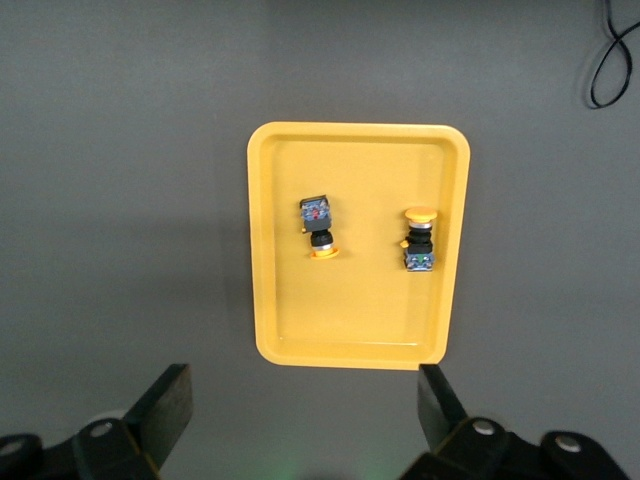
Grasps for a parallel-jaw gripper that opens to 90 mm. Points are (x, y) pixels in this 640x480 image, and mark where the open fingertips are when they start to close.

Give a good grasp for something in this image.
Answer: [[393, 237], [434, 233]]

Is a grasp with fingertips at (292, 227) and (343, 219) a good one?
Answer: Yes

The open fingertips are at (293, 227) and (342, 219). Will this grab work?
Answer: Yes

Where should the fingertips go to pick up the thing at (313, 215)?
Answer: [[296, 229], [339, 221]]

